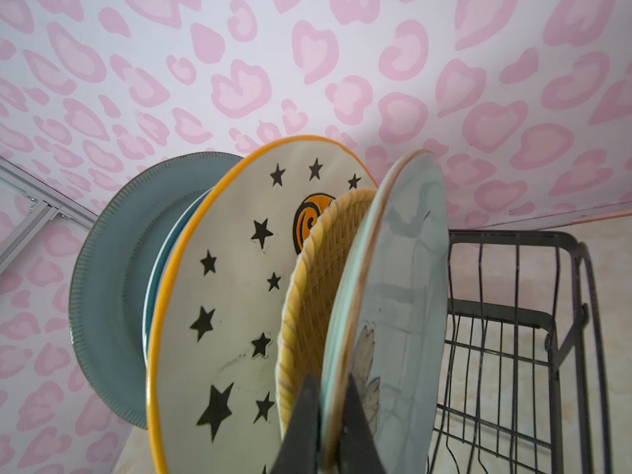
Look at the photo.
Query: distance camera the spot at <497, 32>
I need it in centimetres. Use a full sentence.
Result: The distance between the lens and the spot at <497, 32> is 27.3 cm.
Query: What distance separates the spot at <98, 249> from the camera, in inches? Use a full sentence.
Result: The spot at <98, 249> sits 6.9 in from the camera.
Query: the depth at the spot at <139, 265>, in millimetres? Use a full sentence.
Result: The z-distance from the camera to the spot at <139, 265> is 199 mm.
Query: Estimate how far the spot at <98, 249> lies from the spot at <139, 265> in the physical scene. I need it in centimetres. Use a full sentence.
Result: Between the spot at <139, 265> and the spot at <98, 249>, the distance is 2.9 cm.
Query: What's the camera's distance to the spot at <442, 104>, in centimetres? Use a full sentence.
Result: Measured from the camera, the spot at <442, 104> is 34.0 cm away.
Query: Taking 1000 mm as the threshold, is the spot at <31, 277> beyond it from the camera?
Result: no
